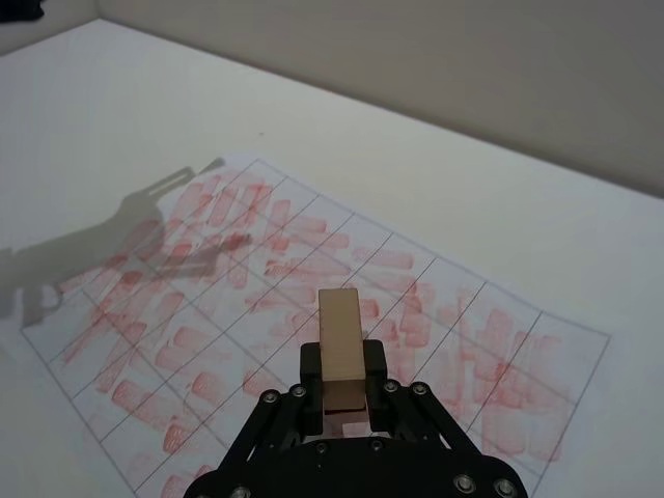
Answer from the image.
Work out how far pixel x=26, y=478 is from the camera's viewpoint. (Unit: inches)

7.6

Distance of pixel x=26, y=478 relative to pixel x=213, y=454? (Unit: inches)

3.6

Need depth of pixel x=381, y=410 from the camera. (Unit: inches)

5.7

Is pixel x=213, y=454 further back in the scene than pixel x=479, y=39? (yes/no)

no

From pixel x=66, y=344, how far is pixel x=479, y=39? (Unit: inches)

12.4

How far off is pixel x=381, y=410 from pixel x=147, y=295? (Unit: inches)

6.6

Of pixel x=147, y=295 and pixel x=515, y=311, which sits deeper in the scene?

pixel x=147, y=295

